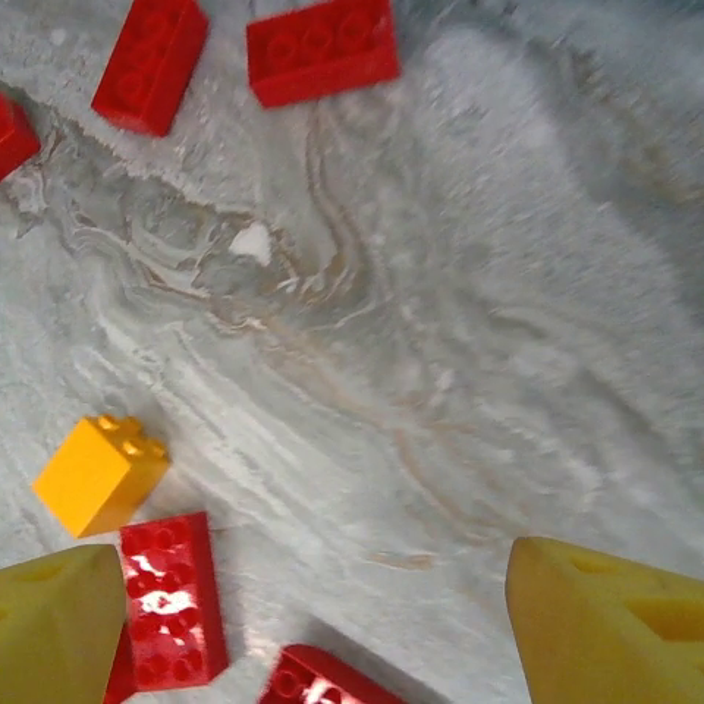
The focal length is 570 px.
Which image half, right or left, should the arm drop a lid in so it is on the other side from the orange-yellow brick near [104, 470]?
Right.
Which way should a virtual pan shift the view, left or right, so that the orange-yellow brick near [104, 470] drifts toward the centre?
Left.
